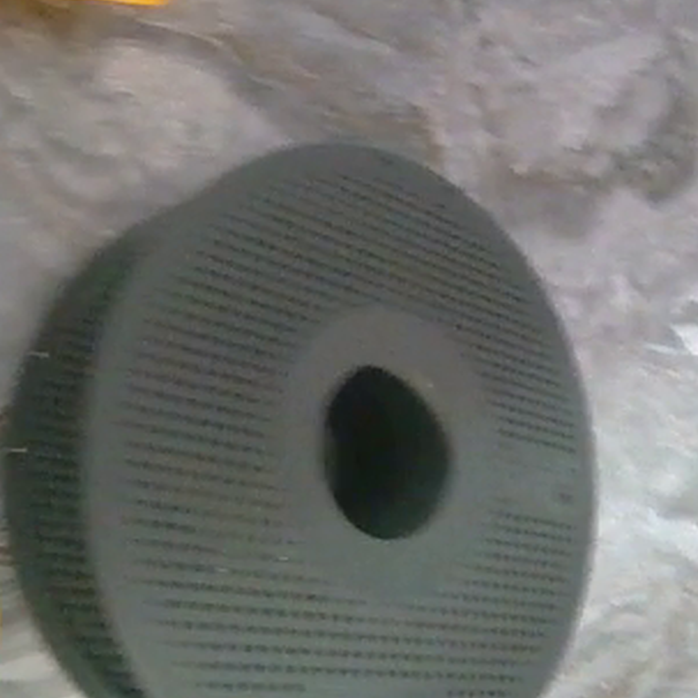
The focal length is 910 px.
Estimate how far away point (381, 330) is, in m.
0.29
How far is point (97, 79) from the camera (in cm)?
32.4
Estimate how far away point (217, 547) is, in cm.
23.8
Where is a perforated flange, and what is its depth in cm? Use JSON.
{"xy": [298, 454], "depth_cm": 26.1}
